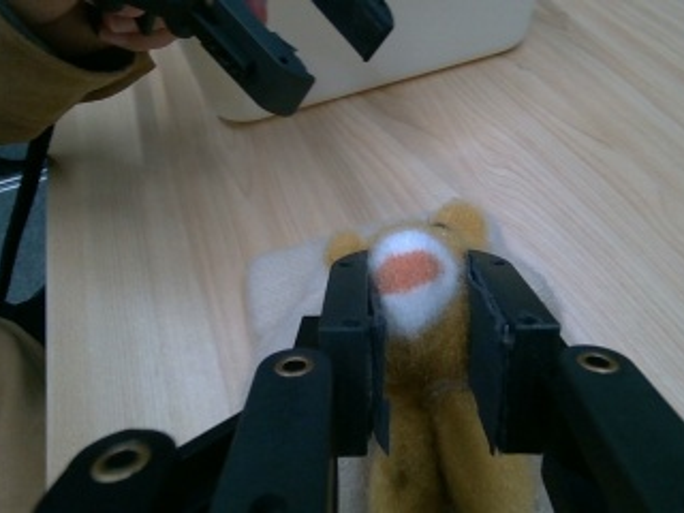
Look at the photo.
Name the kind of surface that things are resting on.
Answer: A light wood-grain tabletop.
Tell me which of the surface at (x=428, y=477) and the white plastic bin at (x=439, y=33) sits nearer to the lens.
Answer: surface at (x=428, y=477)
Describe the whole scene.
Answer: A black gripper has its jaws on either side of a fuzzy golden-brown toy animal with a white and orange face, which lies on a pale cloth on a light wood-grain table. At the top, a hand in a tan sleeve is near another black gripper-like device, in front of a large off-white object. Part of a dark floor shows past the table's left edge.
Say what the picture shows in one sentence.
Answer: A black gripper's jaws are closed around a fuzzy brown toy animal lying on a pale cloth on a wooden table, with a person's hand and another black device in the background.
